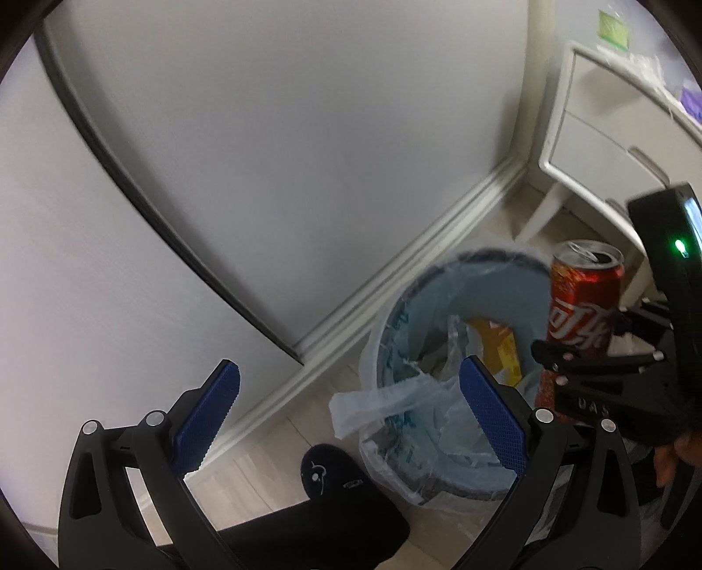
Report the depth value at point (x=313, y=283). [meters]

approximately 0.374 meters

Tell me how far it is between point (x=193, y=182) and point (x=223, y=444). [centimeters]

approximately 50.7 centimeters

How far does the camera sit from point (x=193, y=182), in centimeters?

approximately 17.4 centimeters

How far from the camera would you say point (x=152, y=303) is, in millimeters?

approximately 183 millimeters

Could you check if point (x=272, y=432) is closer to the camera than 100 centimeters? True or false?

true

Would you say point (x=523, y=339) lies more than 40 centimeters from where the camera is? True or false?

false

